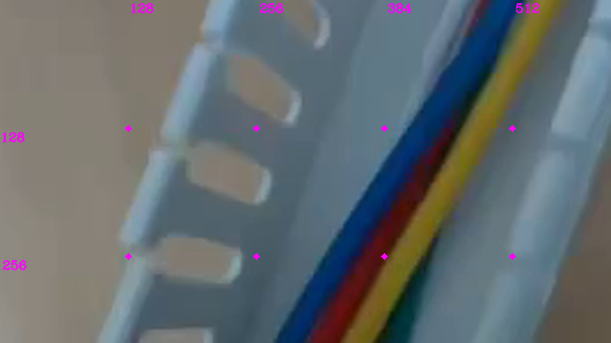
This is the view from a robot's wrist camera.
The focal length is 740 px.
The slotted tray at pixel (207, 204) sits 4.9 inches from the camera.
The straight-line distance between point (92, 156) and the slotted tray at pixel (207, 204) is 1.7 inches.
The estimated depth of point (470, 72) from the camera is 4.9 inches.
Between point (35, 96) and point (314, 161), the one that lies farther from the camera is point (35, 96).
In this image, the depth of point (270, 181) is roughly 5.3 inches.
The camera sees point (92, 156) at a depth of 6.2 inches.
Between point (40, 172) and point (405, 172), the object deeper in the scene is point (40, 172).
